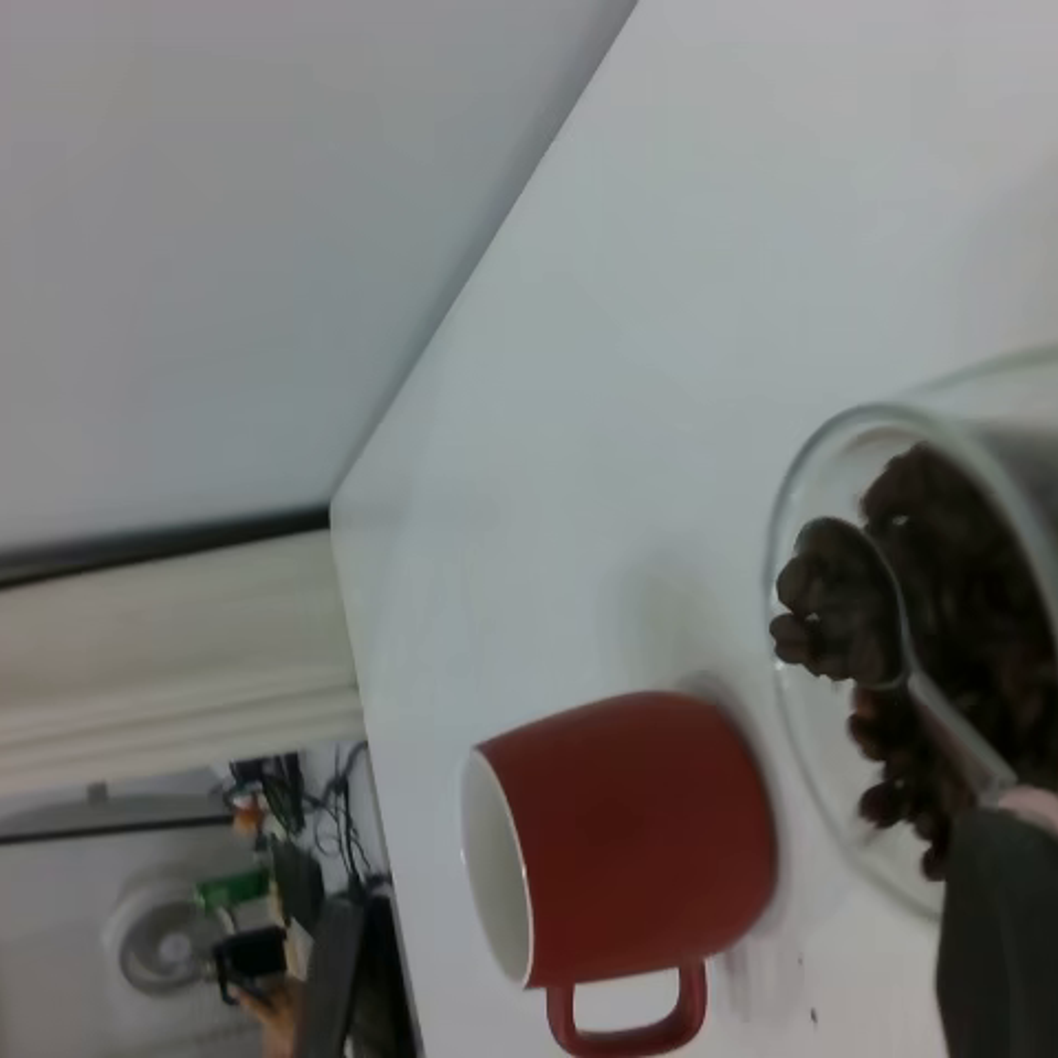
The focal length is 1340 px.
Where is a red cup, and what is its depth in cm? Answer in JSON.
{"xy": [616, 816], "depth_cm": 41.8}
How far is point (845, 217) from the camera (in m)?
0.357
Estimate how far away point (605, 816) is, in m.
0.417
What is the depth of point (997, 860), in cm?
11.2
